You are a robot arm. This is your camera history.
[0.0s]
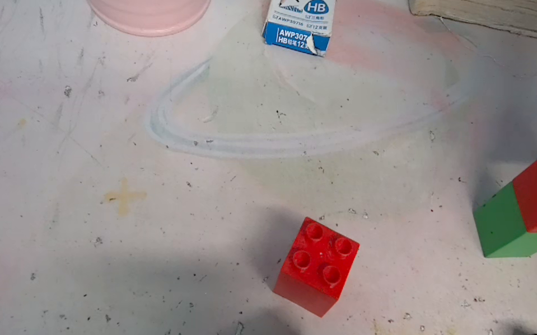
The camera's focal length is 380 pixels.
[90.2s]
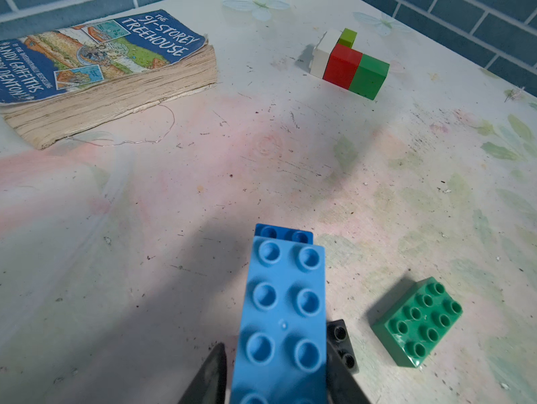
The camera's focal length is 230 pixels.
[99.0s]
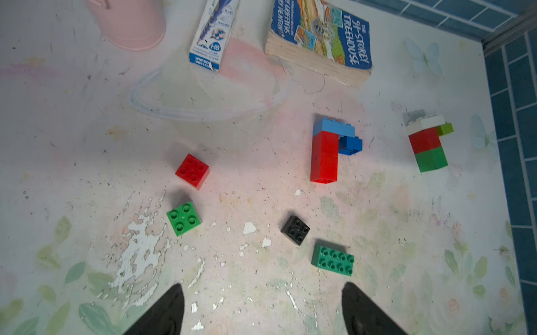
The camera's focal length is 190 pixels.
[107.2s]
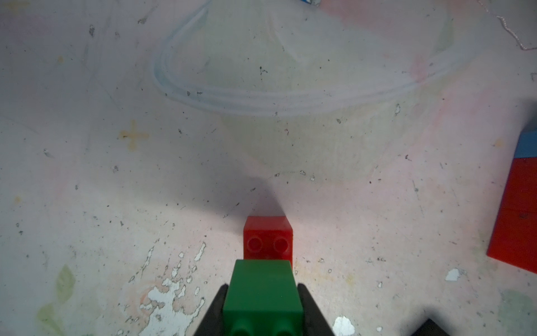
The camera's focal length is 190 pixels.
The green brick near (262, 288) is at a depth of 8.0 centimetres.
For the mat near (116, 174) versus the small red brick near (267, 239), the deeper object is the mat.
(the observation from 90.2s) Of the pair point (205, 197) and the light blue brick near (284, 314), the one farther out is point (205, 197).
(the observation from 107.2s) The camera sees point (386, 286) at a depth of 15.6 centimetres.
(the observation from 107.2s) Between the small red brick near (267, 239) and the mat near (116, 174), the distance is 13.9 centimetres.
